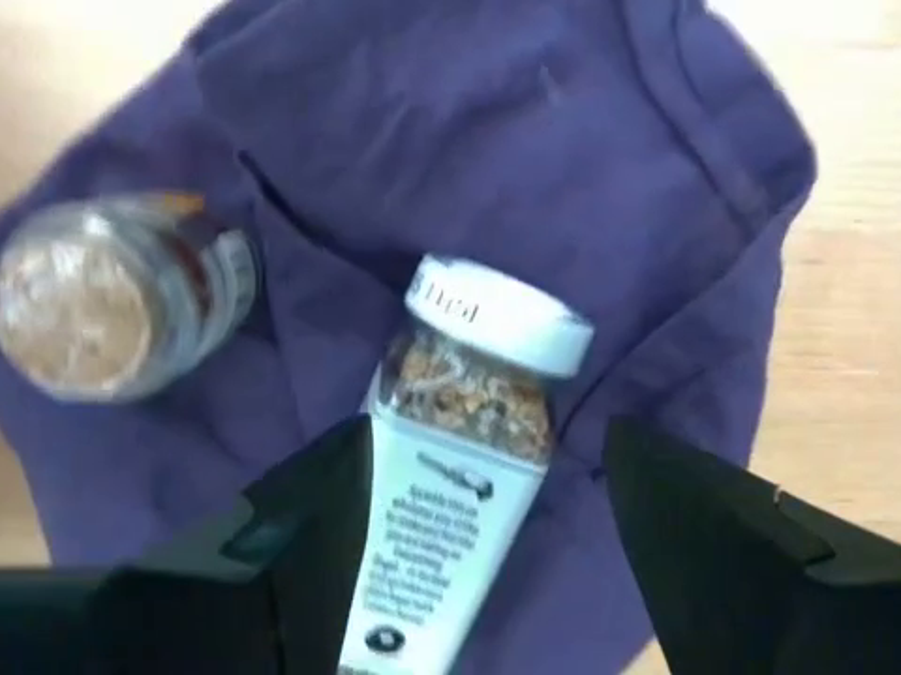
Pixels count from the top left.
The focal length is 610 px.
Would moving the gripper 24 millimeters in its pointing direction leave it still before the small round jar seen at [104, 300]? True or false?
false

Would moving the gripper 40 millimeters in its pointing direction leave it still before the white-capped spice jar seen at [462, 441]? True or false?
false

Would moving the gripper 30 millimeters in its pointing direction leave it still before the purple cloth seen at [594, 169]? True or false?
true

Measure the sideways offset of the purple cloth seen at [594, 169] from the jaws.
My estimate is 27 millimeters to the right.

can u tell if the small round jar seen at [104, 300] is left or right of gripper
Pretty sure it's left.

